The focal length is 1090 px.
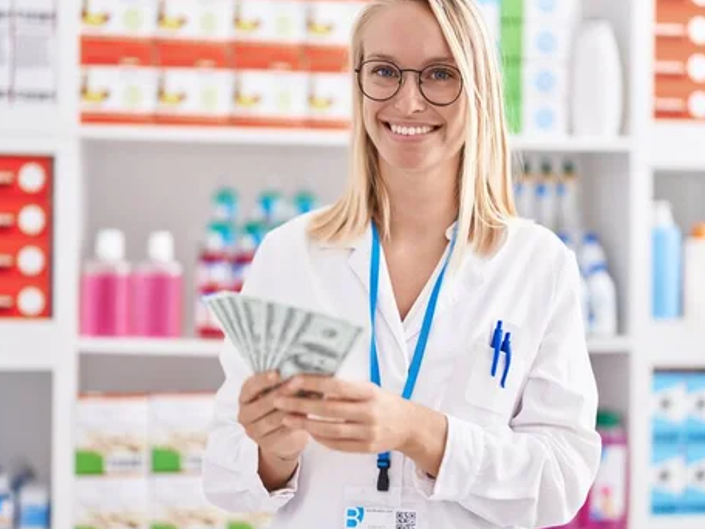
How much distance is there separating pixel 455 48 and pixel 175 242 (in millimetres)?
1931

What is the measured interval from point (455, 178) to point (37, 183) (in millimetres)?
1595

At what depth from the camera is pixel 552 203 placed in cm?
312

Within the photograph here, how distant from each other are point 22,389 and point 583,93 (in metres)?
1.85

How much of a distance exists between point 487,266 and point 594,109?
5.13ft

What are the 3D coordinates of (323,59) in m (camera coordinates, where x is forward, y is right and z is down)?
(2.92, -0.08, -0.55)

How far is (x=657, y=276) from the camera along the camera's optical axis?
3059 mm

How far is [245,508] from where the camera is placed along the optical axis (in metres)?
1.57

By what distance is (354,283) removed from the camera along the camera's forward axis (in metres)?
1.59

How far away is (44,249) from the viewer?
2.90m

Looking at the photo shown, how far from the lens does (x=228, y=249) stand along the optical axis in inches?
116

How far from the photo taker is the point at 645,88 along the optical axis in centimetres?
300

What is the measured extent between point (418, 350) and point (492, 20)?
5.40ft

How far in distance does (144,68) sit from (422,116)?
1.55 metres

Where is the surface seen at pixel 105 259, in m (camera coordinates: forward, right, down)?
(2.92, -0.66, -0.01)

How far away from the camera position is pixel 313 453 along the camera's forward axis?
1.56m

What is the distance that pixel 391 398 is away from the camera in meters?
1.35

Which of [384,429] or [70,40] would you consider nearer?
[384,429]

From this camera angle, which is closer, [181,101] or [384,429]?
[384,429]

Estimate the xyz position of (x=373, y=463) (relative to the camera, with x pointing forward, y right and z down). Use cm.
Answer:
(153, 3, 28)
